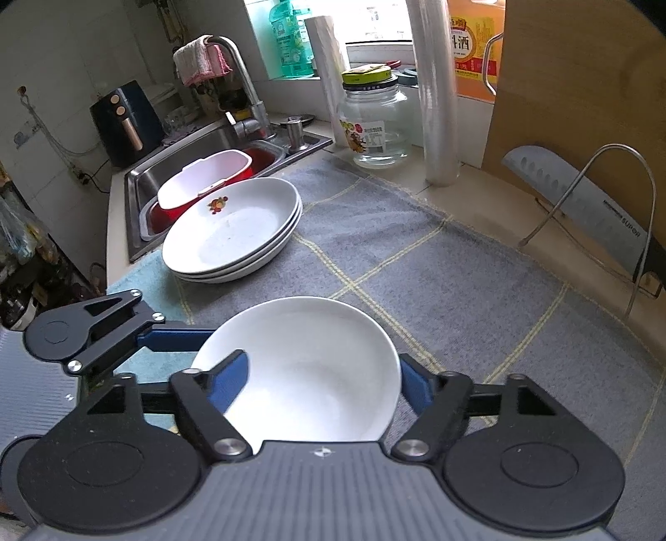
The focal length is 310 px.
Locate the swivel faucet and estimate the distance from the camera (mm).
(261, 116), 635 mm
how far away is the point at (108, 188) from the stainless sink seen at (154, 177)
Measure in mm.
952
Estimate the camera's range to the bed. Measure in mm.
Not in frame
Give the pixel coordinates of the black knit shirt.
No black knit shirt in view
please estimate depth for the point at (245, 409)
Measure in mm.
152
